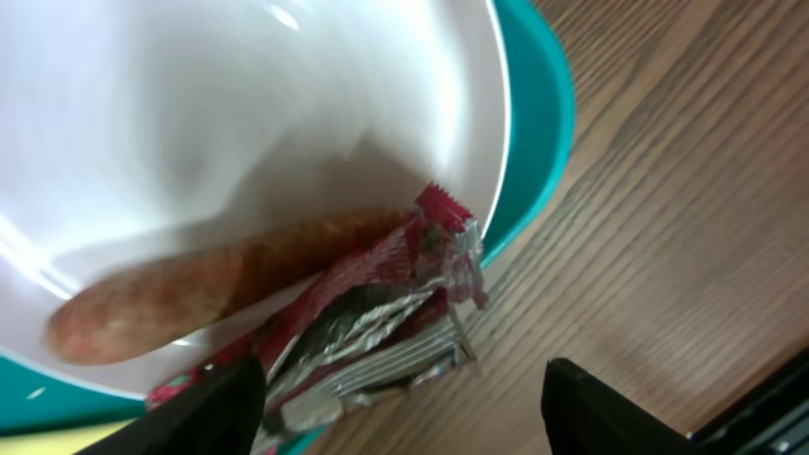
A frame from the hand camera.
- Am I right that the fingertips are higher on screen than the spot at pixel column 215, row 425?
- Yes.
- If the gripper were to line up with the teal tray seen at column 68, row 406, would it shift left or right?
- Left, as far as I can tell.
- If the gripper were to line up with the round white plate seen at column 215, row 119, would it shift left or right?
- Left, as far as I can tell.
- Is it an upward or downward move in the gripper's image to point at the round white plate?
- Up, in its own frame.
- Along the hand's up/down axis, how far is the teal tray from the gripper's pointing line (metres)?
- Around 0.065 meters down, I think.
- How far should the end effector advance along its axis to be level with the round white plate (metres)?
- 0.062 meters ahead.
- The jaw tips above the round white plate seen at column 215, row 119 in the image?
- No.
